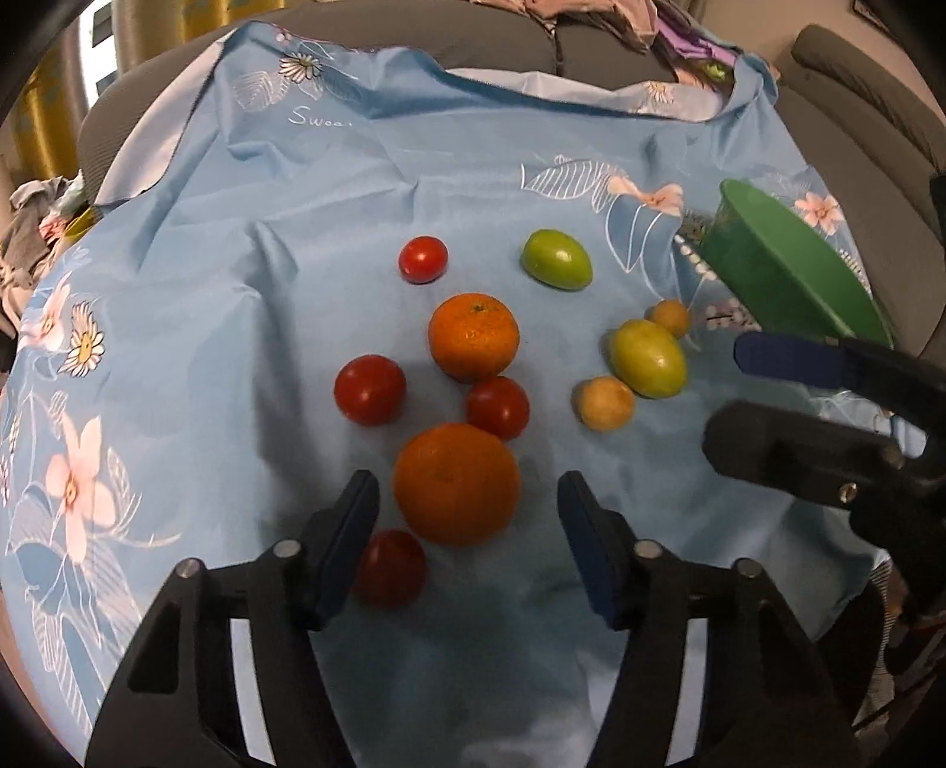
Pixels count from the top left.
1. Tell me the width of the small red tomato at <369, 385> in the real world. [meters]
about 0.031 meters
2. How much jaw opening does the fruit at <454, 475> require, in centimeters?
about 4.4 centimeters
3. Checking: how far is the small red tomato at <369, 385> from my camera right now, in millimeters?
about 142 millimeters
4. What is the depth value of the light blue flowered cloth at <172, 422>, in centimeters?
about 13.9 centimeters
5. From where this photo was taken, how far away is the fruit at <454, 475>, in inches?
about 4.5 inches
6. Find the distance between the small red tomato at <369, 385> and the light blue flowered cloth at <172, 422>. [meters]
about 0.116 meters
